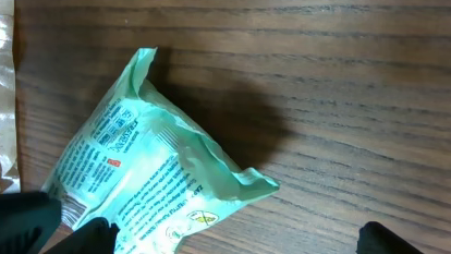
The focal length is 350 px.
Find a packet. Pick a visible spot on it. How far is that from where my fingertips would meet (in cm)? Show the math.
Where the fingertips would meet: pixel (243, 238), depth ≈ 9.5 cm
Packet: pixel (144, 173), depth ≈ 14.0 cm
Ahead = object depth - fingertip depth = 14.0 - 9.5 = 4.5 cm
Right of the fingertips ≈ -3.9 cm
Down from the fingertips ≈ -0.9 cm
Total distance = sqrt(ahead^2 + right^2 + down^2) = sqrt(4.5^2 + (-3.9)^2 + (-0.9)^2) = 6.0 cm
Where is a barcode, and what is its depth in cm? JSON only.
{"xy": [74, 208], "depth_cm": 17.6}
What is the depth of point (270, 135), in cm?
14.7
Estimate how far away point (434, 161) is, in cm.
12.9
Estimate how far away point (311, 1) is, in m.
0.121
